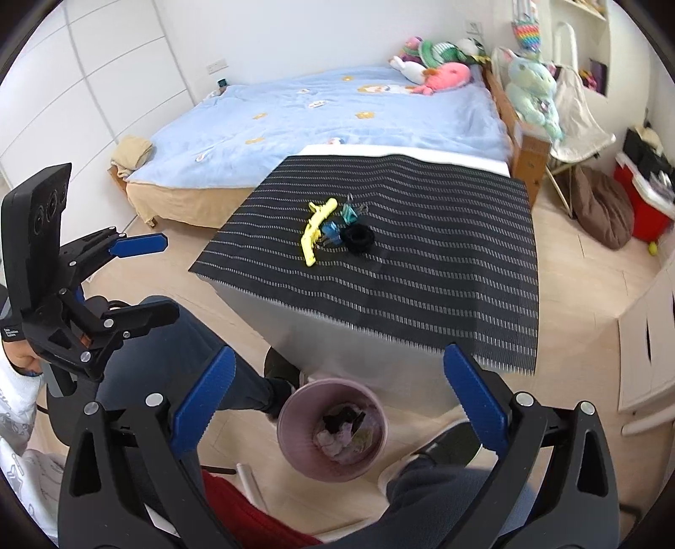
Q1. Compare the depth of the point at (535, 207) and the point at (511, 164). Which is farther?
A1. The point at (535, 207) sits farther back.

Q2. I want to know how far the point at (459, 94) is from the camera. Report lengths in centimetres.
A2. Around 77.4 cm.

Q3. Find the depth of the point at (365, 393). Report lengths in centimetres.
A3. 44.4 cm from the camera.

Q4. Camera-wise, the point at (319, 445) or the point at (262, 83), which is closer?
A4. Pretty sure it's the point at (319, 445).

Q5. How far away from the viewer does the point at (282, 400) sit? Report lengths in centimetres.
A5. Roughly 55.3 cm.

